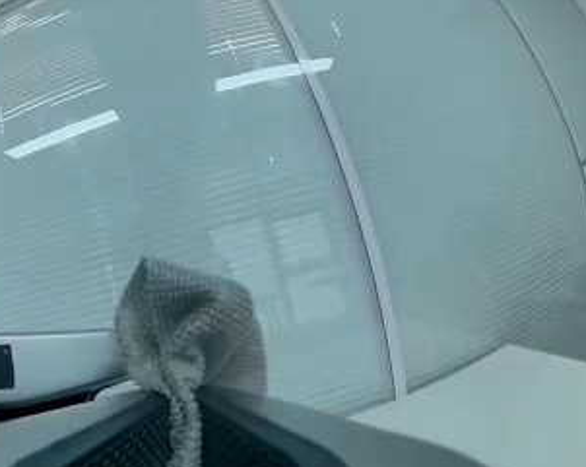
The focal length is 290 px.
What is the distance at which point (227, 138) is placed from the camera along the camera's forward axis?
27.64 inches

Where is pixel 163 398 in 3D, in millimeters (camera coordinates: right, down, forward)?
(-40, 57, 85)

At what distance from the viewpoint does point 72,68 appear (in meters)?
0.61

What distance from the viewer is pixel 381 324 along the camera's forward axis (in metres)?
0.75

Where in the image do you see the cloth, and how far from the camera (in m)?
[187, 338], 0.094 m

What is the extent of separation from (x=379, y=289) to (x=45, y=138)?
0.96 m

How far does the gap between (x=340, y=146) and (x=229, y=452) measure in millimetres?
757

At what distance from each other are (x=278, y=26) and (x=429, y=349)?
98.0 cm

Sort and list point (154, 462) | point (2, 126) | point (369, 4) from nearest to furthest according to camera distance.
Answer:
point (154, 462)
point (2, 126)
point (369, 4)

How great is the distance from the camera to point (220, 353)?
101 mm

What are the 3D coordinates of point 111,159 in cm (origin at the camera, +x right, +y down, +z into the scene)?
(-44.1, -19.3, 62.1)

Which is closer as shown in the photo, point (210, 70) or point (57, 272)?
point (57, 272)

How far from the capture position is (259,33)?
0.76m

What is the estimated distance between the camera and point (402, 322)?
0.76 meters

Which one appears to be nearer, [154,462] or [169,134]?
[154,462]

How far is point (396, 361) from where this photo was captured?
73.0 centimetres

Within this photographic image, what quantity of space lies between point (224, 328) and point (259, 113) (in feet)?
2.36

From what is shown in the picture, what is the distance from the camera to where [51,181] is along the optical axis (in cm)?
57.3
